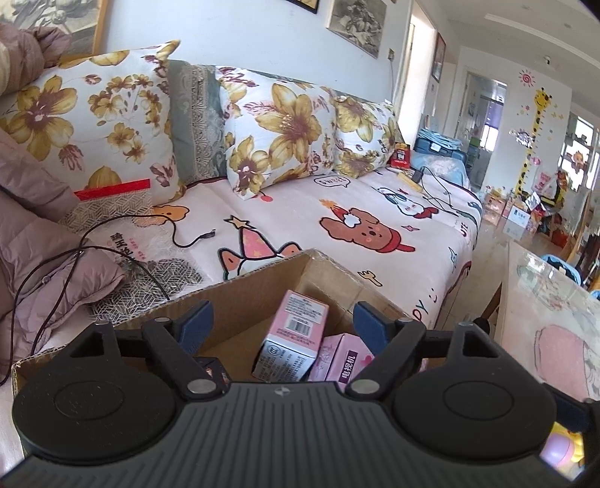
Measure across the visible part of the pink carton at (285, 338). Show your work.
Actual size ≈ 4.1 cm
Opposite edges: (268, 332), (318, 351)
Size in pixels = sqrt((318 - 268)^2 + (351 - 332)^2) = 53 px
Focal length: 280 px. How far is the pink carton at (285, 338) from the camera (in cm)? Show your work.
Depth = focal length * actual size / size in pixels = 280 * 4.1 / 53 = 21.7 cm
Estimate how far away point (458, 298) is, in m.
1.110
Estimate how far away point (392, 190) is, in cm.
111.5
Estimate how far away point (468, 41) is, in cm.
230.0
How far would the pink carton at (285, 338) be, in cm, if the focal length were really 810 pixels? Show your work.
Depth = focal length * actual size / size in pixels = 810 * 4.1 / 53 = 62.7 cm
